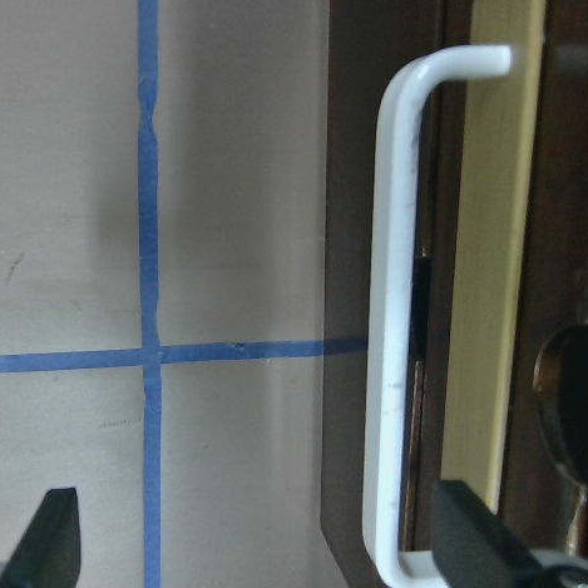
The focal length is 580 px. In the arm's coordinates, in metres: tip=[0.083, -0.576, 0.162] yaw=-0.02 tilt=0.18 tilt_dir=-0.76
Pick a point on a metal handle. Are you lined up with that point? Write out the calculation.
Metal handle: at (472, 62)
Going straight down, the gripper lands at: (187, 323)
Offset right in the picture ≈ 0.065 m
Offset up in the picture ≈ 0.116 m
Picture right, in the arm's axes = (cos(yaw), sin(yaw)) = (cos(-0.02), sin(-0.02)) = (1.000, -0.020)
Picture up, in the arm's axes = (-sin(yaw), cos(yaw)) = (0.020, 1.000)
Move = offset right · picture right + offset up · picture up = 0.065 · (1.000, -0.020) + 0.116 · (0.020, 1.000) = (0.067, 0.115) m
Goal = tip + move = (0.083, -0.576) + (0.067, 0.115) = (0.150, -0.461) m
Length of the move = √(0.067² + 0.115²) = 0.133 m
Lined up (within 0.02 m)? 0.133 ≥ 0.02, so no
